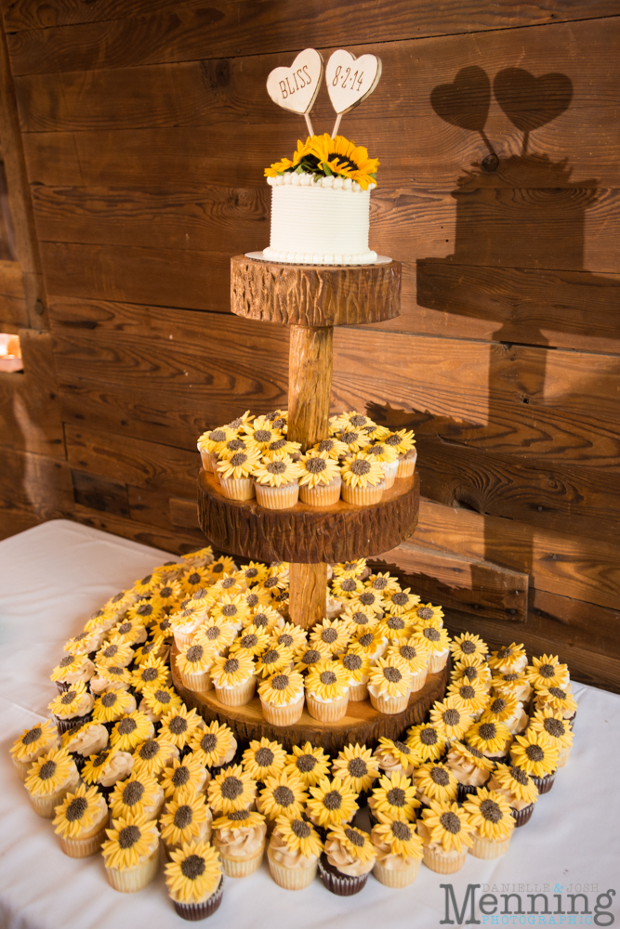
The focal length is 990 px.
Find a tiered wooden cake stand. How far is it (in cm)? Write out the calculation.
Location: (305, 523)
Edge pixels: (309, 267), (312, 742)
Span in the image = sqrt((312 - 309)**2 + (742 - 267)**2) = 475 px
Actual span ~ 60.0 cm
Distance = focal length * actual span / span in the image = 990 * 60.0 / 475 = 125.1 cm
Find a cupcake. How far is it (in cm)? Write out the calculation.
Location: (131, 853)
Edge pixels: (127, 893), (135, 816)
Span in the image = sqrt((135 - 127)**2 + (893 - 816)**2) = 77 px
Actual span ~ 9.2 cm
Distance = focal length * actual span / span in the image = 990 * 9.2 / 77 = 118.3 cm
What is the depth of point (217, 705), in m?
1.351
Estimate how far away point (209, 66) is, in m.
1.630
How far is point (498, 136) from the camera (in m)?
1.401
